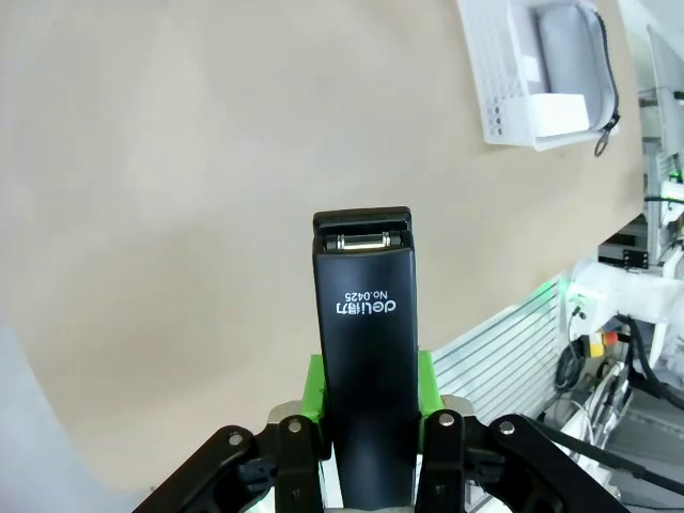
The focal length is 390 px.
Give the pixel coordinates of the black stapler.
=> <367, 331>
